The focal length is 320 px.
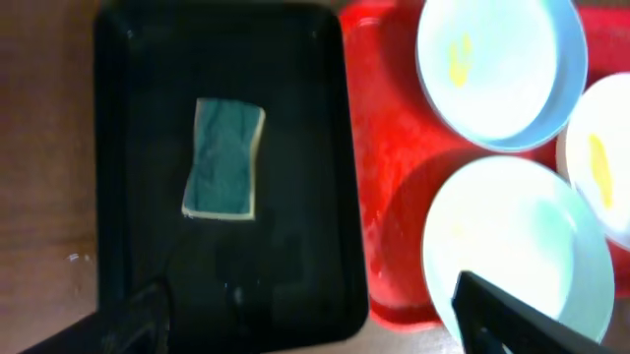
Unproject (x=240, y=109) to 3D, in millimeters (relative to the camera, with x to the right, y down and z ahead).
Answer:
(-59, -54, 251)

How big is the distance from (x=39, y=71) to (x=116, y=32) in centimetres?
7.3

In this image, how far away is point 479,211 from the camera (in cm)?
30.5

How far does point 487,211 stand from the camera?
30.6 cm

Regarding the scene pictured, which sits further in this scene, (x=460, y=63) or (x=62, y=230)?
(x=460, y=63)

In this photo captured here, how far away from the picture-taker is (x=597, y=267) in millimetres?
299

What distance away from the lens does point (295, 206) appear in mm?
279

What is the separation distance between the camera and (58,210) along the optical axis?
0.813 feet

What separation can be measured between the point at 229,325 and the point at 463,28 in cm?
35.1

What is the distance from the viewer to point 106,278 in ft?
0.72

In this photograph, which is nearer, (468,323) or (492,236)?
(468,323)

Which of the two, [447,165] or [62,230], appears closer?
[62,230]

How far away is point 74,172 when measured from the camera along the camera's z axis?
0.831 ft

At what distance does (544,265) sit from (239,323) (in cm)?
29.1

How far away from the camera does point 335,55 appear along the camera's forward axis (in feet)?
0.91

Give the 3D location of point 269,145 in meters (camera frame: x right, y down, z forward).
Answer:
(-0.041, -0.029, 0.281)

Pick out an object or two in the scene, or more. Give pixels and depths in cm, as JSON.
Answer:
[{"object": "black tray", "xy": [294, 117], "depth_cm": 28.8}, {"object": "green sponge", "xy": [225, 160], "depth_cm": 24.6}]

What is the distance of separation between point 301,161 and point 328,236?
70 mm
